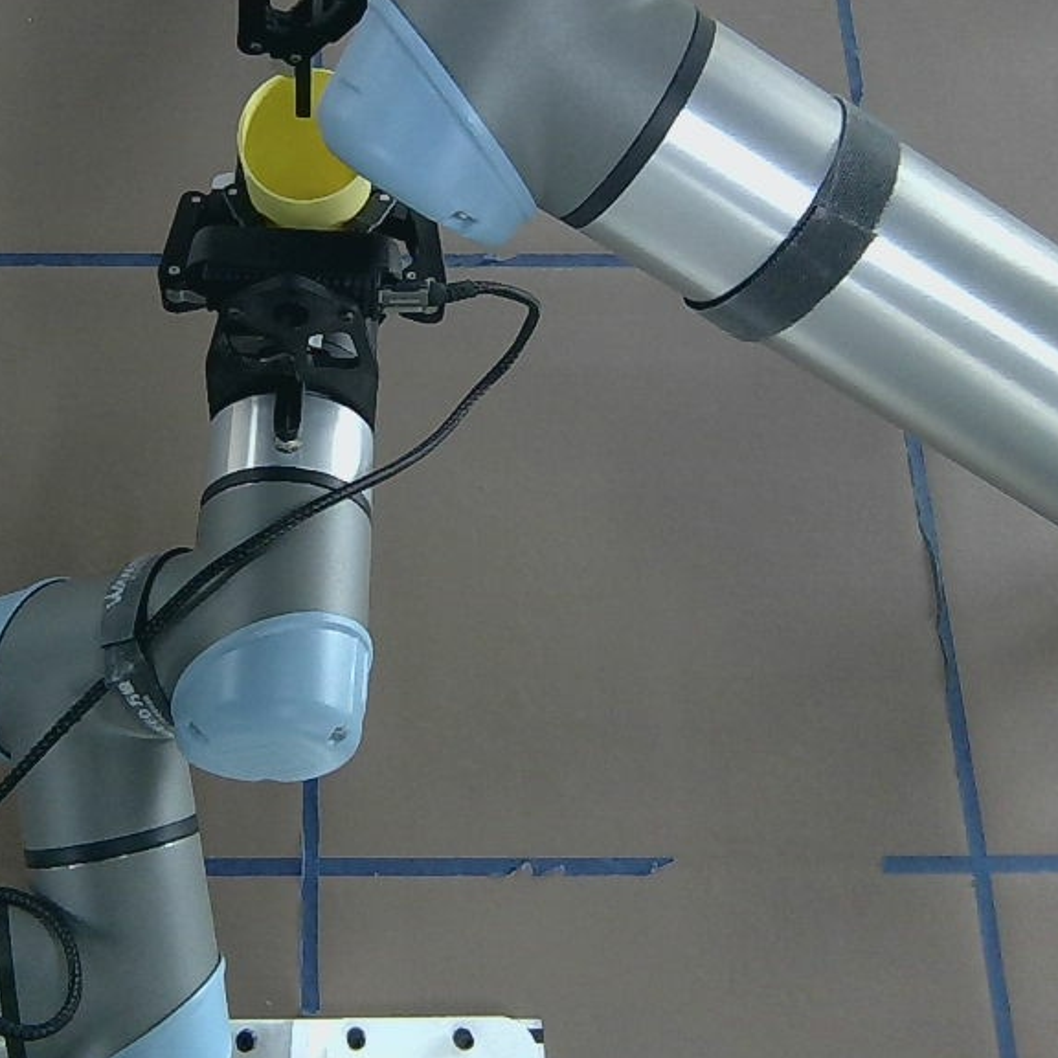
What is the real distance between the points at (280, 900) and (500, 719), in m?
0.169
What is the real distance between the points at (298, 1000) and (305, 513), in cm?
36.2
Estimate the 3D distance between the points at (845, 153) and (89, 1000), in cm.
42.0
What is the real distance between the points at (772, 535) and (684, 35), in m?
0.526
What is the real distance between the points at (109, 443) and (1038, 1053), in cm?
65.9
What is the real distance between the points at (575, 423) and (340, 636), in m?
0.395
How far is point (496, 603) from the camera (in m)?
0.815
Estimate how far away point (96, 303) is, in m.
0.888
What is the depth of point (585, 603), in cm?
81.6
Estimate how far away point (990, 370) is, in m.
0.391
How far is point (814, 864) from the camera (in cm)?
76.2
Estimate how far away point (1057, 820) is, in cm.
76.8
